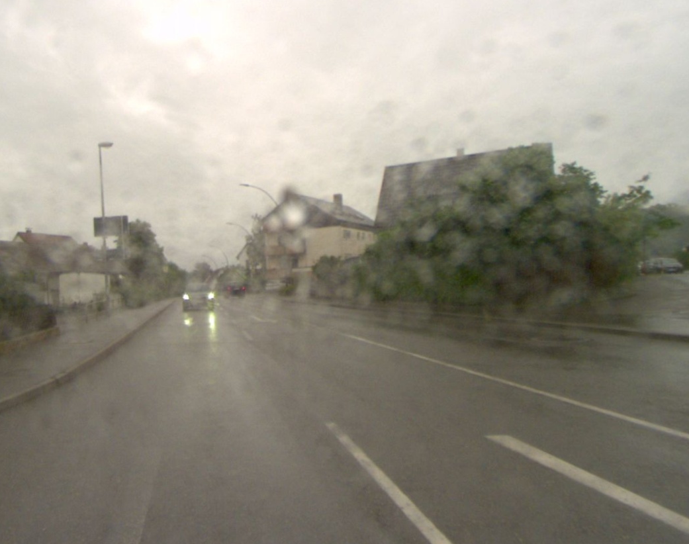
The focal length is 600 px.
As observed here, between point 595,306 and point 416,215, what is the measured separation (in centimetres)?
827

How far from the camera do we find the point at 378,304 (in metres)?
28.7

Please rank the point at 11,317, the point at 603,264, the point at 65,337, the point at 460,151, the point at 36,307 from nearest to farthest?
the point at 11,317 < the point at 36,307 < the point at 65,337 < the point at 603,264 < the point at 460,151

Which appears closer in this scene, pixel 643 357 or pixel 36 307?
pixel 643 357

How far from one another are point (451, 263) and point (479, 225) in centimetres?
259

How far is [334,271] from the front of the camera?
3894 cm

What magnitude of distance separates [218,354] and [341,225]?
55971mm

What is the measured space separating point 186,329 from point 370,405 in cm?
1269

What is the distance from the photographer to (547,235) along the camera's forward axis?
21.6 metres

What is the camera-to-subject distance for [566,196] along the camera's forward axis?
21718mm

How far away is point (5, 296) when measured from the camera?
12141 millimetres

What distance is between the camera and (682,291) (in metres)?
24.3

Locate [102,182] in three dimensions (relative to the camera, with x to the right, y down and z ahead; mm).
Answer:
(-11030, -4080, 25572)

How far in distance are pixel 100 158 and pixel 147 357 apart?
1659cm

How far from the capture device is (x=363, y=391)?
8.77m

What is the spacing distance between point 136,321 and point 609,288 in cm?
1640

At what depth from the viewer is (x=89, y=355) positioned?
11.9m

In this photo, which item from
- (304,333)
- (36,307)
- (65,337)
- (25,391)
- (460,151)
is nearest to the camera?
(25,391)

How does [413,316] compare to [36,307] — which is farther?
[413,316]

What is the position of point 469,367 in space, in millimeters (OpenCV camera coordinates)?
(1933, 1627, 10962)

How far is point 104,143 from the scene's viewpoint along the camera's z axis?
2571cm

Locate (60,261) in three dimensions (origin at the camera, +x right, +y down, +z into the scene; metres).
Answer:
(-18.57, -0.71, 36.19)
